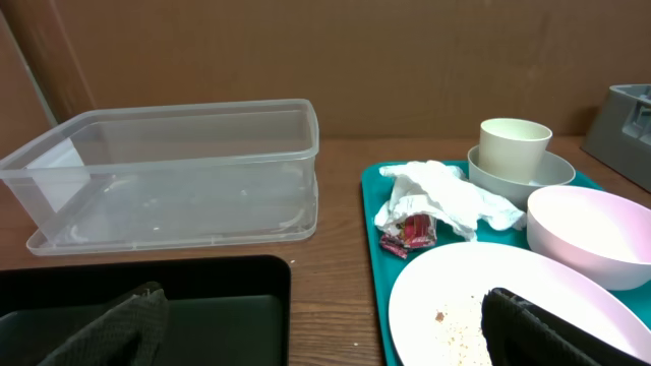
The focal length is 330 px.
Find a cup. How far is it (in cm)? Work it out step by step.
Pixel: (516, 159)
Endpoints: (480, 141), (541, 156)
Apparent size = sqrt((541 - 480)**2 + (156 - 141)**2) = 63 px
Actual size ~ 7.0 cm
Depth = focal length * actual size / apparent size = 330 * 7.0 / 63 = 36.7 cm
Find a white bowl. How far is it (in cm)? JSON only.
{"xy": [588, 227], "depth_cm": 34.3}
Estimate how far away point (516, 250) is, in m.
0.311
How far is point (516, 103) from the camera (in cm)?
57.3
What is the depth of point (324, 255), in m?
0.348
